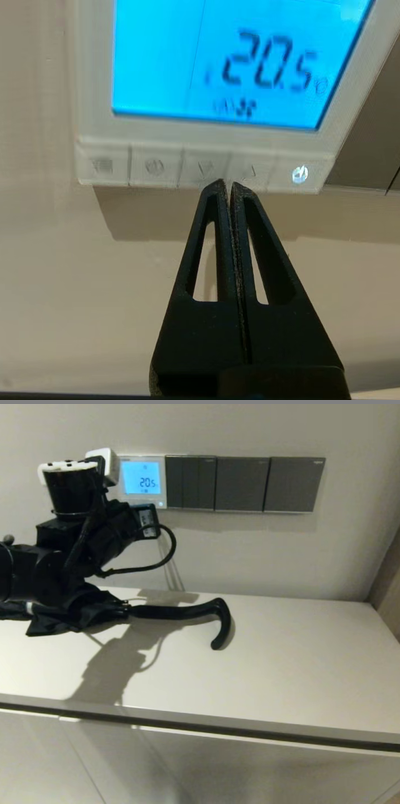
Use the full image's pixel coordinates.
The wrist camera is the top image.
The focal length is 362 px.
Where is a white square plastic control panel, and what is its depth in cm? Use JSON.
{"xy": [90, 83], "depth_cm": 9.9}
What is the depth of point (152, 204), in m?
0.149
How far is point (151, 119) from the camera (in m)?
0.108
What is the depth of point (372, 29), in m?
0.101
